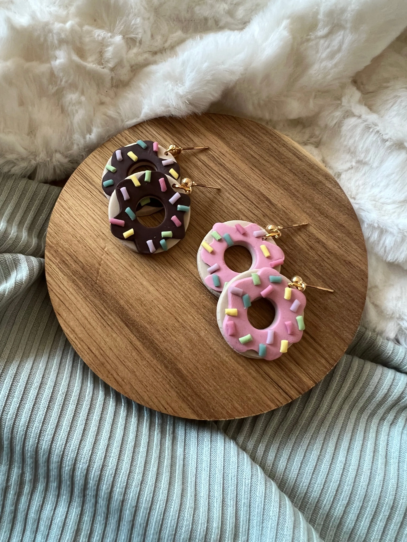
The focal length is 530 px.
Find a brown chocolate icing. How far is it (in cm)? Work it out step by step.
Pixel: (133, 204)
Edges: (138, 251), (159, 171)
Apparent size = √((159 - 138)² + (251 - 171)²) = 83 px
Physical size ≈ 2.9 cm
Distance = focal length × physical size / apparent size = 530 × 2.9 / 83 = 18.5 cm
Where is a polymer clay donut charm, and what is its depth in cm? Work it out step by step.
Pixel: (241, 323)
Edges: (245, 271), (277, 357)
Apparent size = √((277 - 245)² + (357 - 271)²) = 92 px
Physical size ≈ 3.1 cm
Distance = focal length × physical size / apparent size = 530 × 3.1 / 92 = 17.9 cm
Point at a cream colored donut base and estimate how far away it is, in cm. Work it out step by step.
Pixel: (224, 306)
Edges: (234, 277), (241, 355)
Apparent size = √((241 - 234)² + (355 - 277)²) = 78 px
Physical size ≈ 2.6 cm
Distance = focal length × physical size / apparent size = 530 × 2.6 / 78 = 17.7 cm
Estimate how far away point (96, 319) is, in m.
0.182
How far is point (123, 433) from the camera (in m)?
0.177
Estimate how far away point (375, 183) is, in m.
0.199
